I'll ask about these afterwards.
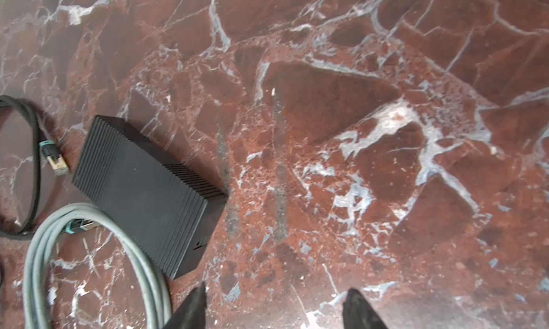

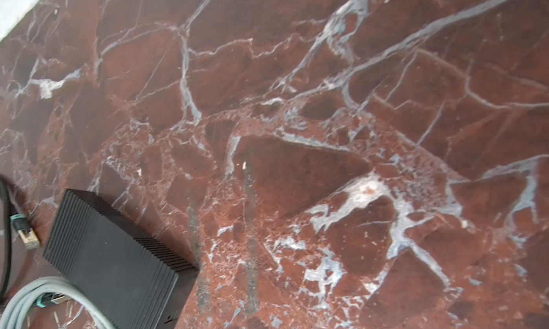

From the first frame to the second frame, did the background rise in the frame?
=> No
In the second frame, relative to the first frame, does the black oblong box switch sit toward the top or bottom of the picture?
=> Bottom
